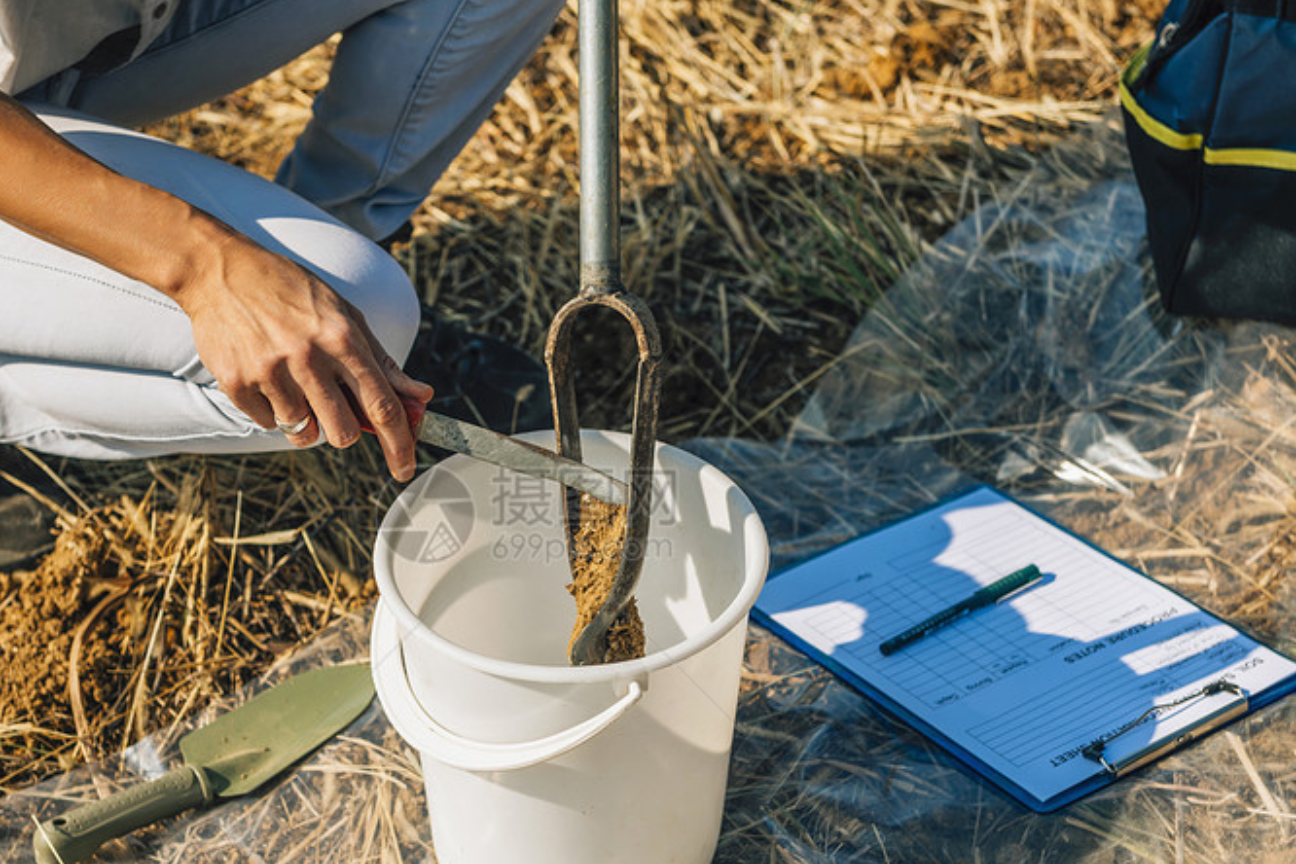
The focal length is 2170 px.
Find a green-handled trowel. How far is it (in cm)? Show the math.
Pixel: (216, 761)
Edge pixels: (37, 859), (368, 676)
Apparent size = sqrt((368 - 37)**2 + (859 - 676)**2) = 378 px
Actual size ~ 24.2 cm
Distance = focal length * actual size / apparent size = 2170 * 24.2 / 378 = 138.9 cm
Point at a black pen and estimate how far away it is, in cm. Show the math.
Pixel: (964, 608)
Edge pixels: (882, 650), (1038, 569)
Apparent size = sqrt((1038 - 882)**2 + (650 - 569)**2) = 176 px
Actual size ~ 11.7 cm
Distance = focal length * actual size / apparent size = 2170 * 11.7 / 176 = 144.3 cm
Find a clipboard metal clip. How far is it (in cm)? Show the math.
Pixel: (1172, 736)
Edge pixels: (1086, 759), (1246, 691)
Apparent size = sqrt((1246 - 1086)**2 + (759 - 691)**2) = 174 px
Actual size ~ 10.7 cm
Distance = focal length * actual size / apparent size = 2170 * 10.7 / 174 = 133.4 cm
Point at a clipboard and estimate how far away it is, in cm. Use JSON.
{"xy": [1022, 647], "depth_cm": 142.5}
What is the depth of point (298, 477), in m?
1.581
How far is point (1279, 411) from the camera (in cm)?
152.7
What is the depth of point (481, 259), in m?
1.783
